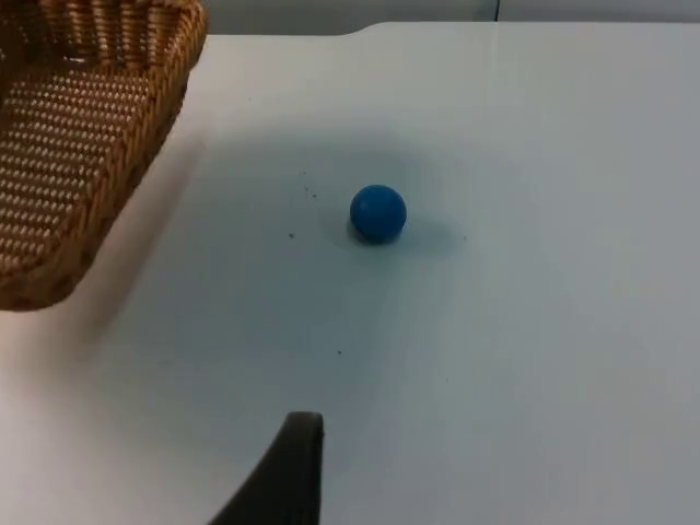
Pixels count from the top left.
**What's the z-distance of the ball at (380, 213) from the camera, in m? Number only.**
0.484

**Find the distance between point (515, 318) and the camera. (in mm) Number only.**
459

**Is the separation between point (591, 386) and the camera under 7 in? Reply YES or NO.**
NO

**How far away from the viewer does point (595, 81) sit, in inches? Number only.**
25.1

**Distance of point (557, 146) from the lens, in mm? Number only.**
577

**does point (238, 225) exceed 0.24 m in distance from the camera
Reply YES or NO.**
YES

